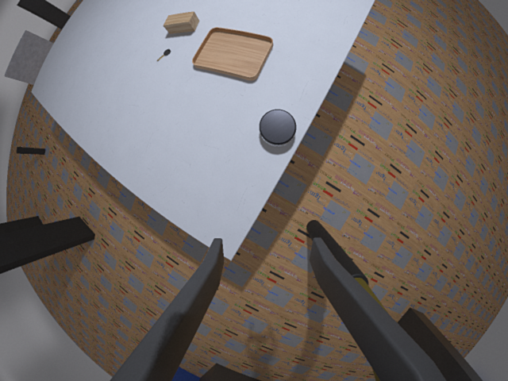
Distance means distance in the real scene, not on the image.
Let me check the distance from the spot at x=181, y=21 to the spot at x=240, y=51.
Around 220 millimetres.
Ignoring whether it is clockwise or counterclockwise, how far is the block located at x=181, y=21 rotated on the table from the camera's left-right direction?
Around 12 degrees.
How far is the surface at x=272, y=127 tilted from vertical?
Around 90 degrees.
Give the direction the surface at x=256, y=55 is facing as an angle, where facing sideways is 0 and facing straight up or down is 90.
Around 90 degrees.
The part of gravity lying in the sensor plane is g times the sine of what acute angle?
Around 8 degrees.
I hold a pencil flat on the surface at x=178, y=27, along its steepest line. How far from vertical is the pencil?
Around 2 degrees.
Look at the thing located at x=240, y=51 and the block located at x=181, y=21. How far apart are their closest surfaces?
Around 64 millimetres.
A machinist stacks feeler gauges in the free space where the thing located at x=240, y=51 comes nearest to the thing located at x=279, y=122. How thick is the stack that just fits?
Around 106 millimetres.
